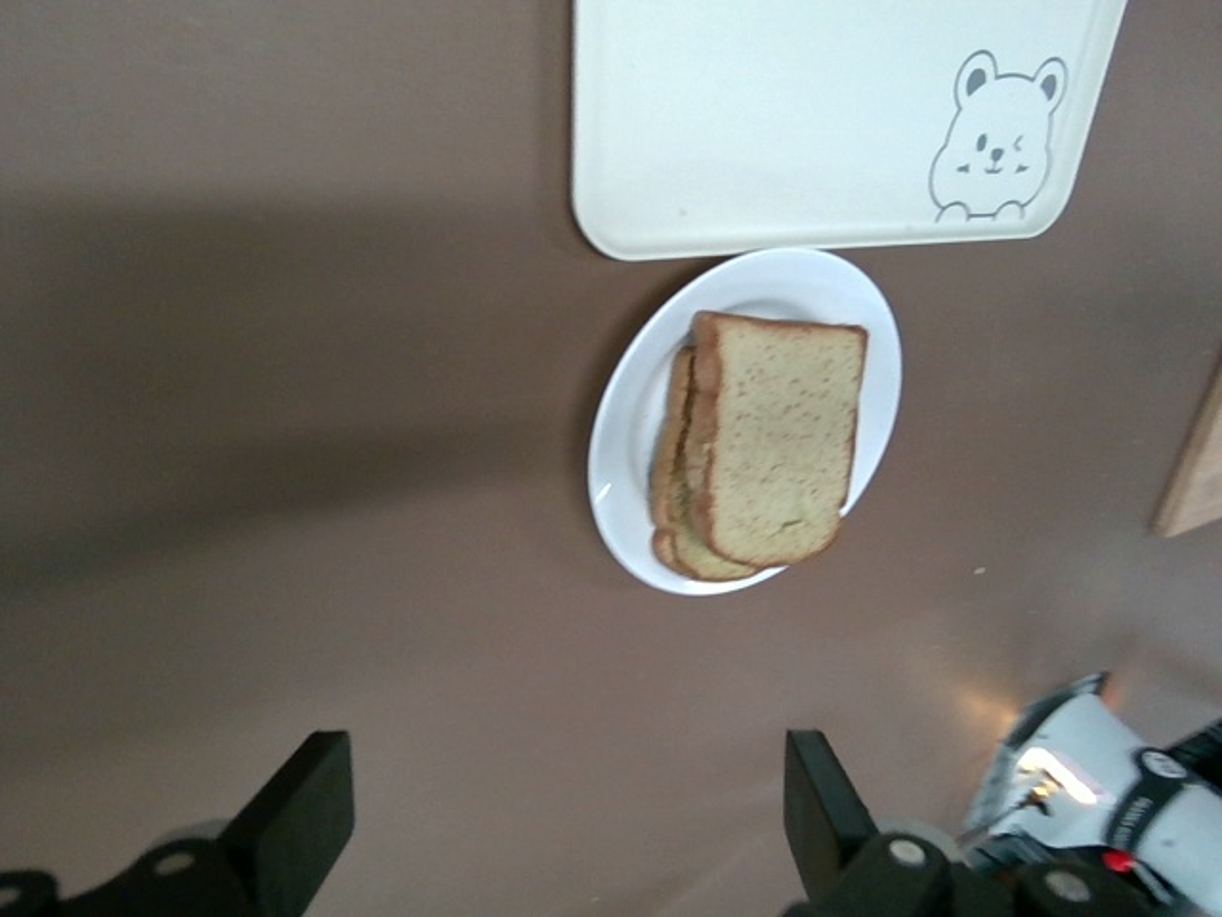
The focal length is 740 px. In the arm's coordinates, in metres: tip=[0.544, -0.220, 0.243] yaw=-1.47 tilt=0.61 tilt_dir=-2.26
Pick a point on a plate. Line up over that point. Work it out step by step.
Plate: at (625, 449)
Going straight down, the gripper lands at: (369, 379)
Offset right in the image ≈ 0.131 m
Offset up in the image ≈ -0.066 m
Image right, in the arm's axes = (cos(yaw), sin(yaw)) = (cos(-1.47), sin(-1.47)) = (0.101, -0.995)
Image up, in the arm's axes = (-sin(yaw), cos(yaw)) = (0.995, 0.101)
Move = offset right × image right + offset up × image up = 0.131 × (0.101, -0.995) + (-0.066) × (0.995, 0.101) = (-0.052, -0.137) m
Target = tip + move = (0.544, -0.220) + (-0.052, -0.137) = (0.492, -0.357) m
Distance to move = √((-0.052)² + (-0.137)²) = 0.147 m
Lined up already (within 0.02 m)? 0.147 ≥ 0.02, so no
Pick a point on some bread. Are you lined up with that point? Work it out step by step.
Bread: at (776, 438)
Going straight down, the gripper lands at: (369, 379)
Offset right in the image ≈ 0.204 m
Offset up in the image ≈ -0.056 m
Image right, in the arm's axes = (cos(yaw), sin(yaw)) = (cos(-1.47), sin(-1.47)) = (0.101, -0.995)
Image up, in the arm's axes = (-sin(yaw), cos(yaw)) = (0.995, 0.101)
Move = offset right × image right + offset up × image up = 0.204 × (0.101, -0.995) + (-0.056) × (0.995, 0.101) = (-0.035, -0.209) m
Target = tip + move = (0.544, -0.220) + (-0.035, -0.209) = (0.509, -0.429) m
Distance to move = √((-0.035)² + (-0.209)²) = 0.212 m
Lined up (within 0.02 m)? 0.212 ≥ 0.02, so no
